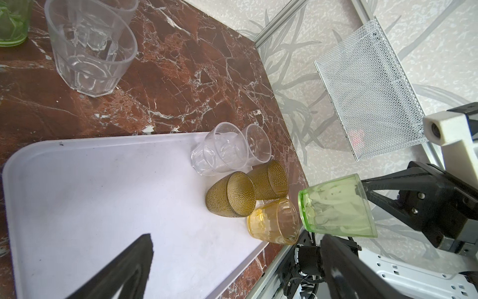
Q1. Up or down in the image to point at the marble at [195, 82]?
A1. up

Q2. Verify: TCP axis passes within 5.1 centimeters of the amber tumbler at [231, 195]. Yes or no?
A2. no

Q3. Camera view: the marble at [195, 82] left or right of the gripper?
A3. left

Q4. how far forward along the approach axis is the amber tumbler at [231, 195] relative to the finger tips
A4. 15.1 centimeters

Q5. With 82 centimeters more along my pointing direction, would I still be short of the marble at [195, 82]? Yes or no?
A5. no

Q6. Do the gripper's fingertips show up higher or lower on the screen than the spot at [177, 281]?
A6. higher

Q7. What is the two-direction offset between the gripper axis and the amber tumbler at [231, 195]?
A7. 0.8 centimeters left, then 9.9 centimeters down

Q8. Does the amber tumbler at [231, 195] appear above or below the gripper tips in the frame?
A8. above

